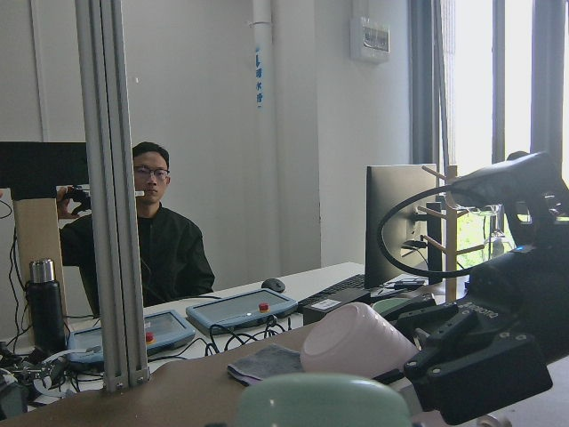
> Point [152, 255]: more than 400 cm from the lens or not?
No
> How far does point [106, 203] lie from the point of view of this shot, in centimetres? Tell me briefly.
The camera is separated from point [106, 203] by 63 cm.
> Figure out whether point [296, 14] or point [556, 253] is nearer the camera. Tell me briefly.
Of point [556, 253] and point [296, 14], the camera is closer to point [556, 253].
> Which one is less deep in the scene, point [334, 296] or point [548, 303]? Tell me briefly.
Of the two, point [334, 296] and point [548, 303], the one nearest the camera is point [548, 303].
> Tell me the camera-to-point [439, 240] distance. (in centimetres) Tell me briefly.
Point [439, 240] is at a depth of 121 cm.
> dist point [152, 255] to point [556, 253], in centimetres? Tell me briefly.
The segment joining point [152, 255] and point [556, 253] has a length of 166 cm.
